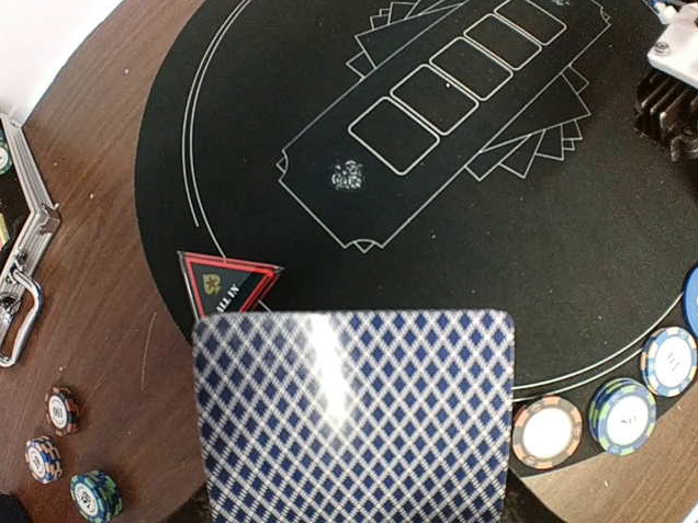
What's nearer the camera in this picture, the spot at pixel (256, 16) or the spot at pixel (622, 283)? spot at pixel (622, 283)
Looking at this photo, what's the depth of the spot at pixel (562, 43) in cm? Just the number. 19.4
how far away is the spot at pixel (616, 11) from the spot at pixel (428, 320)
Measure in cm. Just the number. 30.8
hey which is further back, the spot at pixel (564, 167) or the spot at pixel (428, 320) spot at pixel (564, 167)
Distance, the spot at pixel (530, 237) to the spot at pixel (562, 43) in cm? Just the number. 14.6
